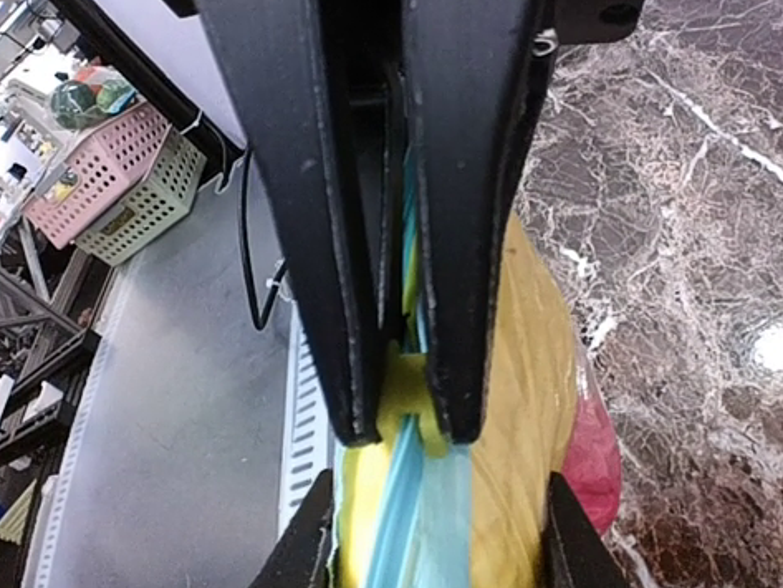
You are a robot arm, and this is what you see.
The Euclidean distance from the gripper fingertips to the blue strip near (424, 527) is 3.4 cm.
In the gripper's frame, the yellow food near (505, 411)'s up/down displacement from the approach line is 2.5 cm up.
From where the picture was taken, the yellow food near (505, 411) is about 8.2 cm away.
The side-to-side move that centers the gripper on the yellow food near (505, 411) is 1.0 cm right.
